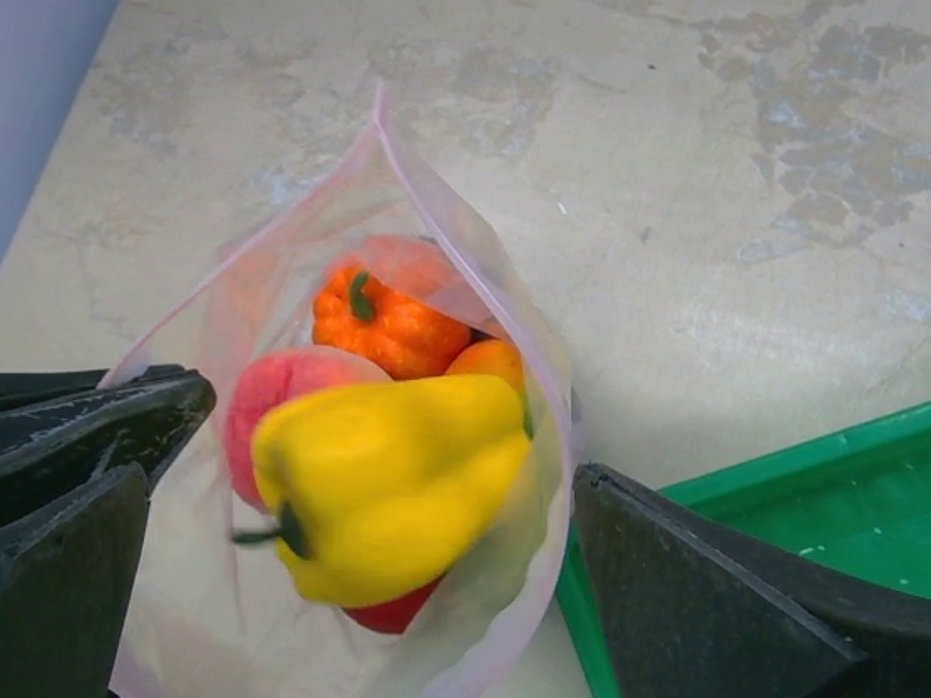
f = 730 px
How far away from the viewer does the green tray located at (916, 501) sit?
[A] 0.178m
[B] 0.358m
B
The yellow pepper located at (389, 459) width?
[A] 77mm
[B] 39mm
A
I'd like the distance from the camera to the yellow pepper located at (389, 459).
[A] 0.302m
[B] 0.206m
B
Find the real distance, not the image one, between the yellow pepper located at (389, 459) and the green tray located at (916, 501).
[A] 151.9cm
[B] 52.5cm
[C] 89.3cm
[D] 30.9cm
D
